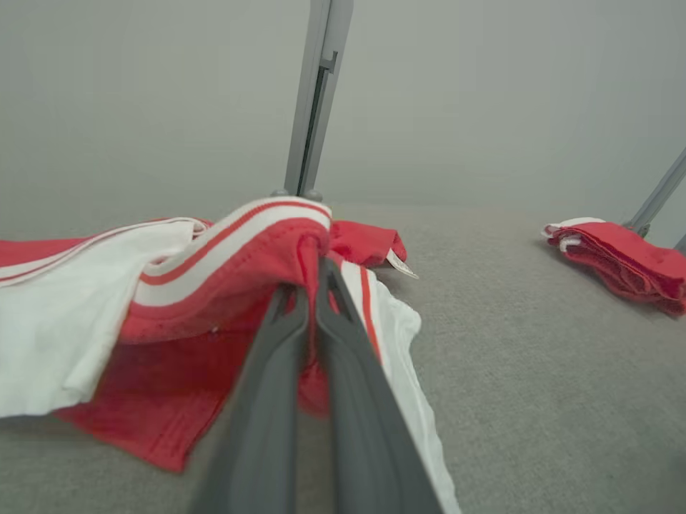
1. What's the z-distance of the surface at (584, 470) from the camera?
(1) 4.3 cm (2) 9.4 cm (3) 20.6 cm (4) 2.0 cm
(3) 20.6 cm
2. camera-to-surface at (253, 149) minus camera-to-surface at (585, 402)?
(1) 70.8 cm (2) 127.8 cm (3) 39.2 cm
(3) 39.2 cm
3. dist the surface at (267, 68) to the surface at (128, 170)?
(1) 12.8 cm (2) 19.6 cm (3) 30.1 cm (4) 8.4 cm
(3) 30.1 cm
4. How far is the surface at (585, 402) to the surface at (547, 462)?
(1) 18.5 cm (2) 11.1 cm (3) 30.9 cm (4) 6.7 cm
(4) 6.7 cm
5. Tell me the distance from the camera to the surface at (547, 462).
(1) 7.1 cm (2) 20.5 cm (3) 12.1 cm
(2) 20.5 cm
